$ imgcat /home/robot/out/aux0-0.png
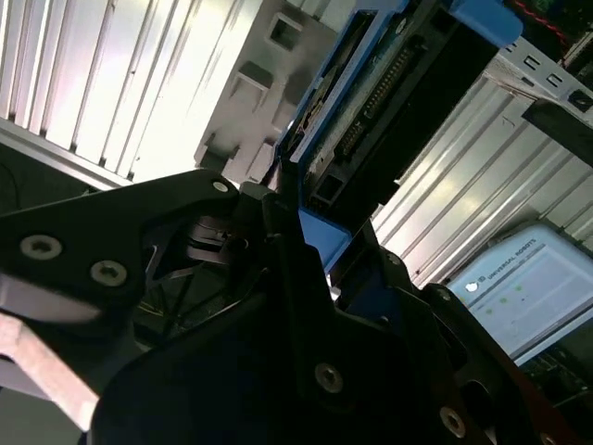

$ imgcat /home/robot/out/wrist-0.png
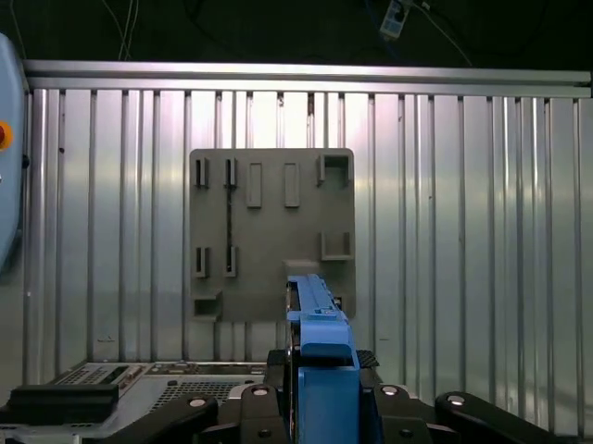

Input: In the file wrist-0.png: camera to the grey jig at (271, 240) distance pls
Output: 46.2 cm
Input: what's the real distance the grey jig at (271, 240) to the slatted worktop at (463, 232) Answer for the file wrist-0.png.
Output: 25.3 cm
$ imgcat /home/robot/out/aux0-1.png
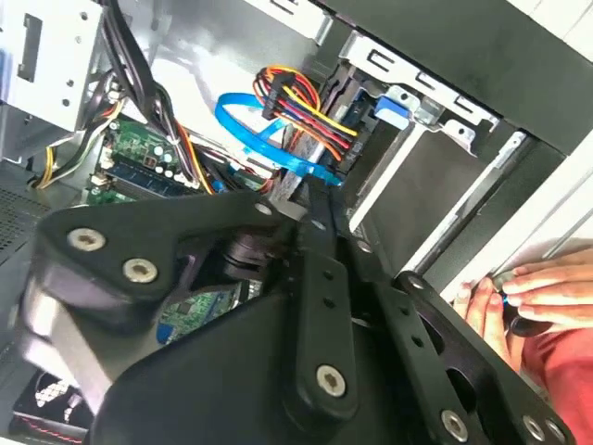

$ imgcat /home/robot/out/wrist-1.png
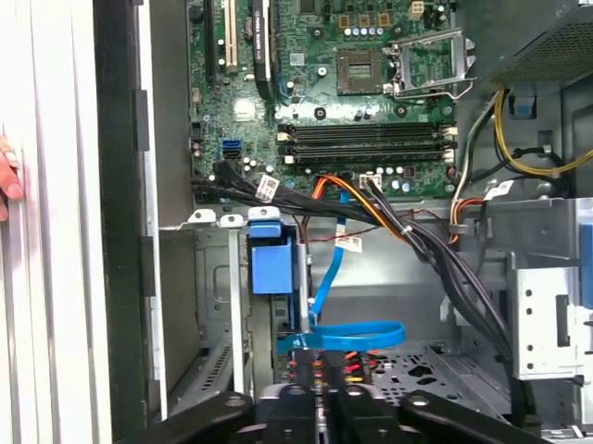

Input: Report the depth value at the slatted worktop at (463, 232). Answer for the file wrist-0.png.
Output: 48.3 cm
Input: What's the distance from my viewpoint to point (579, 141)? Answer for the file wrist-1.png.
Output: 33.0 cm
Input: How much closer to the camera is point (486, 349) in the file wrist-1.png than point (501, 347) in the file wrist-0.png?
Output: 17.4 cm
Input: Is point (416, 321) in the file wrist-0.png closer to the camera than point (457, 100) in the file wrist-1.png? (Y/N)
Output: N
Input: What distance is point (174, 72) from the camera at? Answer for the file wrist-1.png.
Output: 29.9 cm
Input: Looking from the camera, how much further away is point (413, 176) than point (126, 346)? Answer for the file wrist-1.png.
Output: 14.9 cm
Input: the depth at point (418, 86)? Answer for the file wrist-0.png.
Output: 48.3 cm
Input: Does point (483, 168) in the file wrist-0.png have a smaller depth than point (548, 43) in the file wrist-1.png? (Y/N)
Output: N
